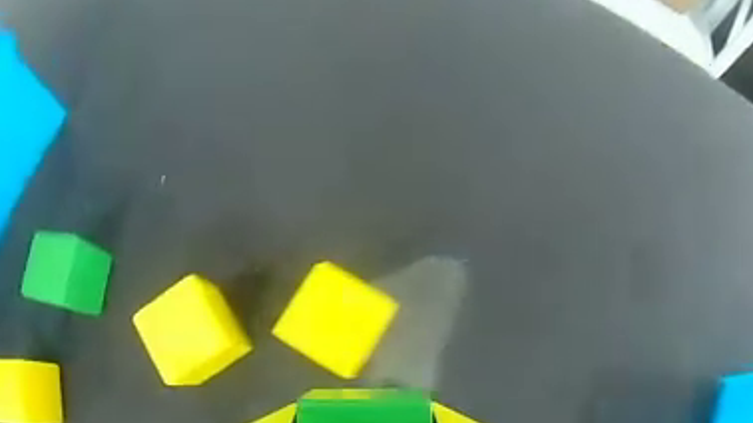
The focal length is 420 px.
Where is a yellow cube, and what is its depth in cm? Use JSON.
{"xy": [337, 316], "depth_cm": 13.8}
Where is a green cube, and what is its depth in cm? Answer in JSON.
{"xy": [68, 270], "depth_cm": 14.3}
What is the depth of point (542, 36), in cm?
20.8
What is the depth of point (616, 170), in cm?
18.6
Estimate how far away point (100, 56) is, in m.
0.21
